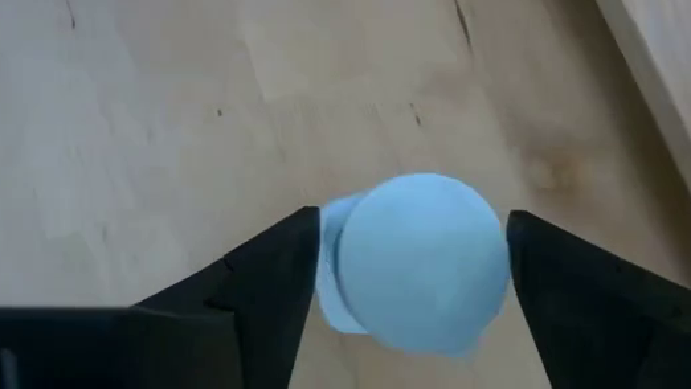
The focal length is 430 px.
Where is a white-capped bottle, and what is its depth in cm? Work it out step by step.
Pixel: (418, 261)
Endpoints: (408, 351), (419, 174)
Size in the image = sqrt((419 - 408)**2 + (351 - 174)**2) = 177 px
Physical size ~ 3.8 cm
Depth = focal length * physical size / size in the image = 430 * 3.8 / 177 = 9.2 cm
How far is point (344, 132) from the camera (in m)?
0.187
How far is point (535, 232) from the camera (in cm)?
8.8
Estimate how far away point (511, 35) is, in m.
0.206
